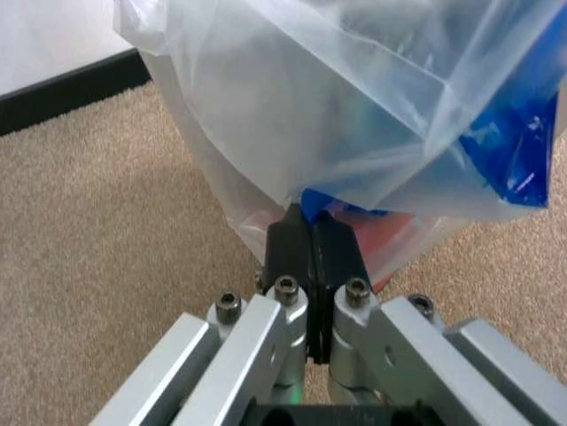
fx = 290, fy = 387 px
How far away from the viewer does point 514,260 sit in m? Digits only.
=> 0.310
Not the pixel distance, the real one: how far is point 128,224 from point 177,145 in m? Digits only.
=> 0.114
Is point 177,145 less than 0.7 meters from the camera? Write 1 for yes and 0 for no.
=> 1
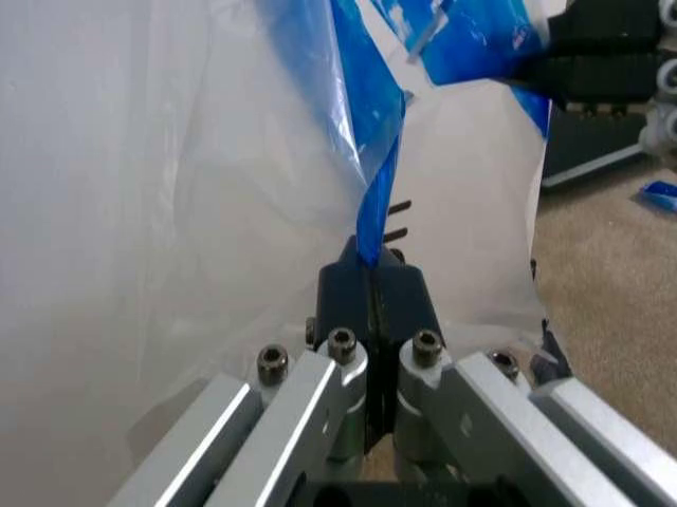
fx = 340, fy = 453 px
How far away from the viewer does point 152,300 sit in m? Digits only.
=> 0.314
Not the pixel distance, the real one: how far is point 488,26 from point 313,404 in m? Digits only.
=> 0.135
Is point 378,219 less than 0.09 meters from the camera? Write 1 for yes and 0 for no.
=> 0
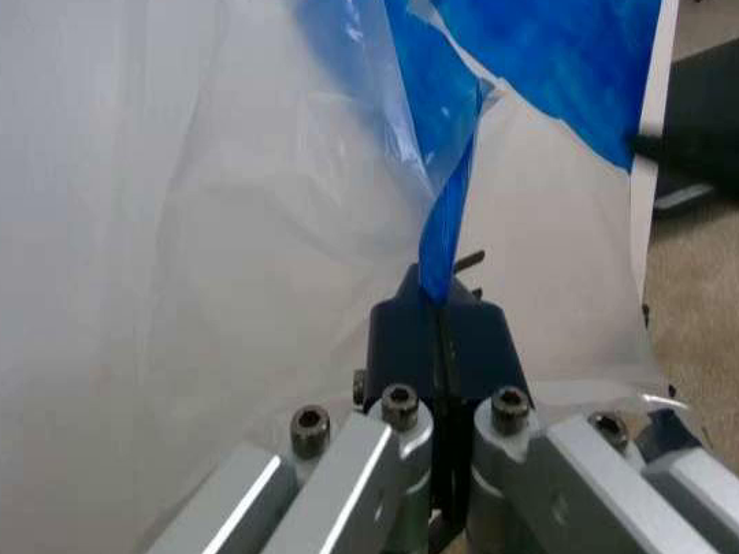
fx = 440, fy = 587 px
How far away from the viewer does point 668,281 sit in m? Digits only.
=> 0.789
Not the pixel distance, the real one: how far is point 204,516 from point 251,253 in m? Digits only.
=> 0.269
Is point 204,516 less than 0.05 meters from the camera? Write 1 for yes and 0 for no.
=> 0
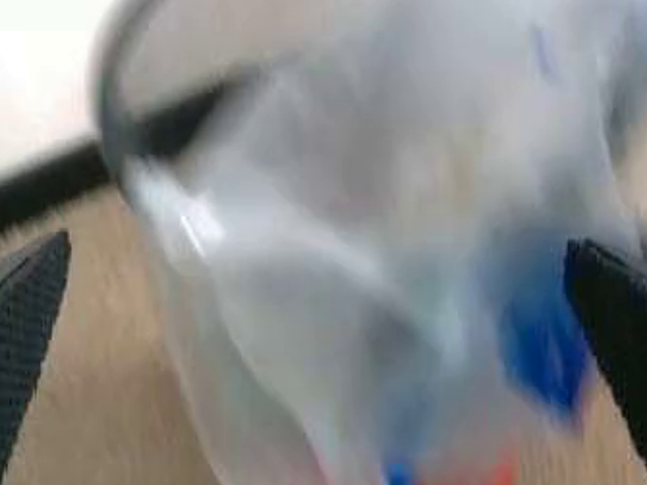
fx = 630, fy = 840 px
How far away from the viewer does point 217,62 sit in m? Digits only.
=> 0.364
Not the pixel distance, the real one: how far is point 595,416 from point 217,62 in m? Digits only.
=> 0.326
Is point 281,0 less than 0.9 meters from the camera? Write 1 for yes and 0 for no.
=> 1
